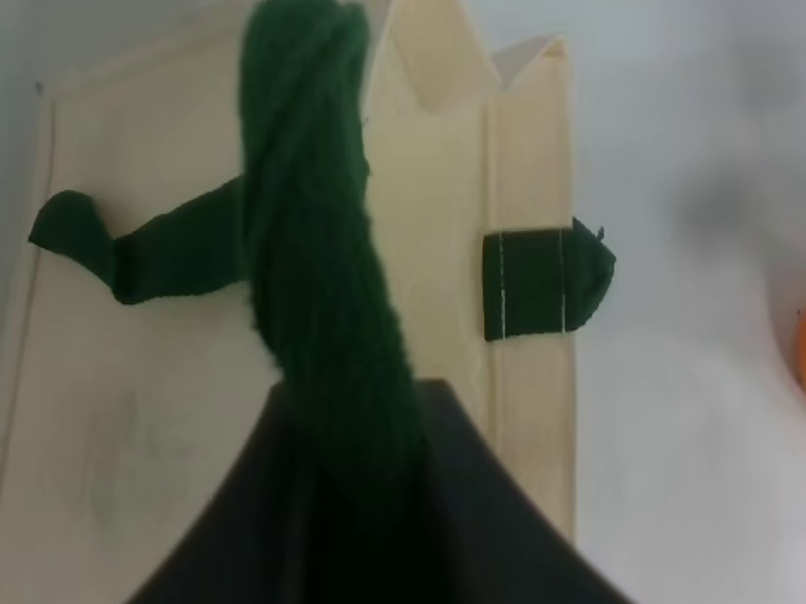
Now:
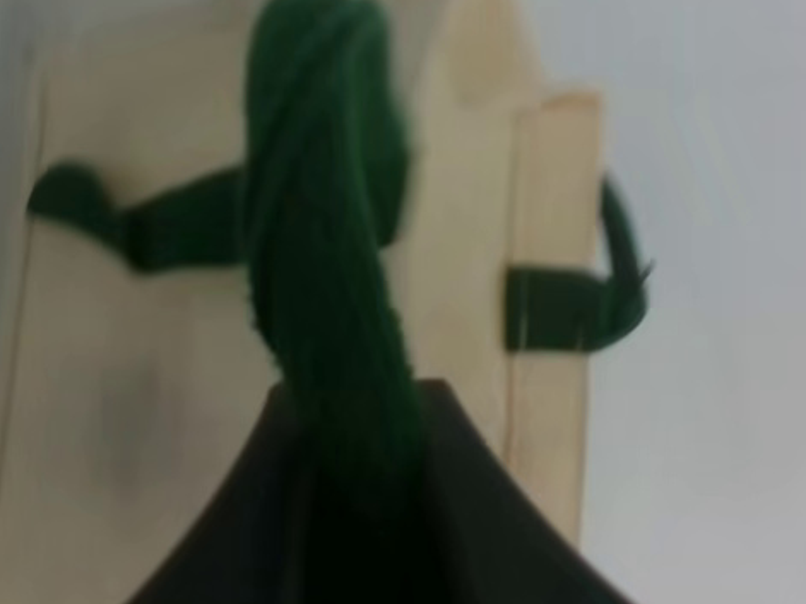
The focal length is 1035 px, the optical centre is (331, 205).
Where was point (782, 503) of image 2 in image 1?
[735, 563]
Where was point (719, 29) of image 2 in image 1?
[666, 106]
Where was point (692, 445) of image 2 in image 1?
[647, 506]
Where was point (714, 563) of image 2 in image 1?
out of view
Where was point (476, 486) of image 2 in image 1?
on the gripper
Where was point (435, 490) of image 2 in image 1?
on the gripper
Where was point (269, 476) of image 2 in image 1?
on the gripper
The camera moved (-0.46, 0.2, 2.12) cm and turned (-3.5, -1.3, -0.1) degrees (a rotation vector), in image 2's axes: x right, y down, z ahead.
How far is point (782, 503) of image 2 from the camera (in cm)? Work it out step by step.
Match in image 1: (735, 563)
Lens distortion: small
Without the rotation = (735, 563) rotated by (3.5, 1.3, 0.1) degrees = (754, 497)
Parallax in x = 754 - 782 = -28 px
Pixels from centre = 754 - 331 = 423 px
Depth = (focal length * move right - pixels from centre * move ahead) / parallax = (1035 * (-0.46) - 423 * 2.12) / (-28) = (-476.1 - 896.76) / (-28) = -1372.86 / (-28) = 49.0 cm
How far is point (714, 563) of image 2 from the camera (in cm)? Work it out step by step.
Match in image 1: out of view, so can't triangulate
Depth ~ 48.1 cm
